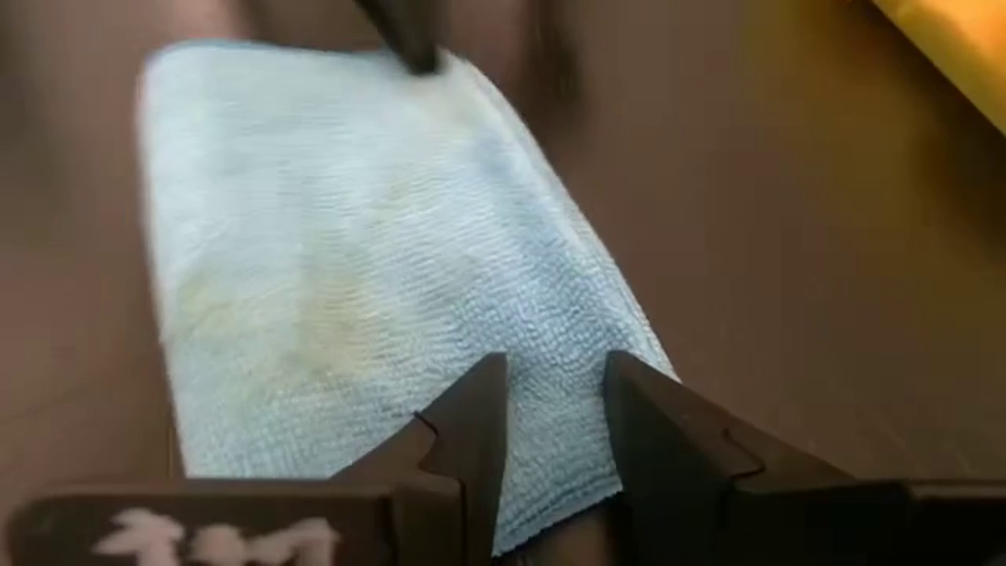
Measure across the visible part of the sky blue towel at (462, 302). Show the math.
Physical size ≈ 12.2 cm
Endpoints: (155, 282), (642, 315)
Size in the image = sqrt((642 - 155)^2 + (315 - 282)^2) = 488 px
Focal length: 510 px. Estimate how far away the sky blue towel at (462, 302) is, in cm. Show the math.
Depth = focal length * physical size / size in the image = 510 * 12.2 / 488 = 12.8 cm
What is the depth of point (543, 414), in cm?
11.4
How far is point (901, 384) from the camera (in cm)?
12.3
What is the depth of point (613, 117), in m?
0.182
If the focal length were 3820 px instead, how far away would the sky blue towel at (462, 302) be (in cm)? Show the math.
Depth = focal length * physical size / size in the image = 3820 * 12.2 / 488 = 95.5 cm
